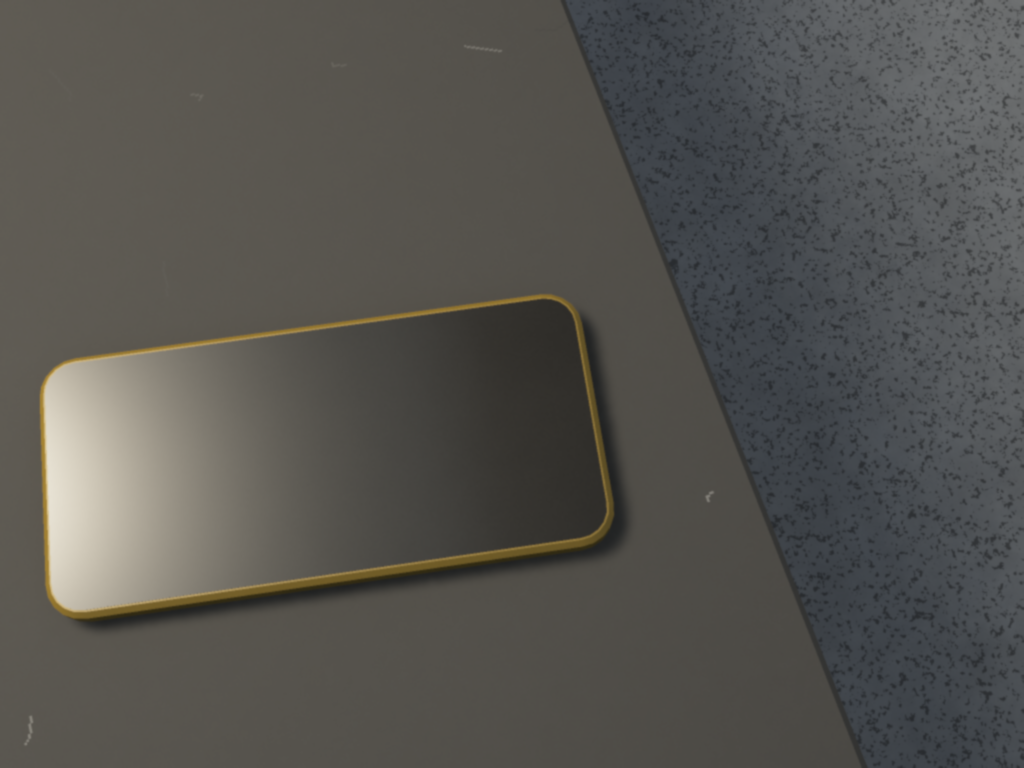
camera-to-phone @ column 320, row 457 distance - 36.4 centimeters.
the phone @ column 320, row 457 ↔ the spot at column 110, row 394 distance - 6.2 centimeters.
the spot at column 934, row 136 ↔ the spot at column 4, row 103 distance - 84.9 centimeters.
the spot at column 411, row 315 camera distance - 37.7 centimeters.
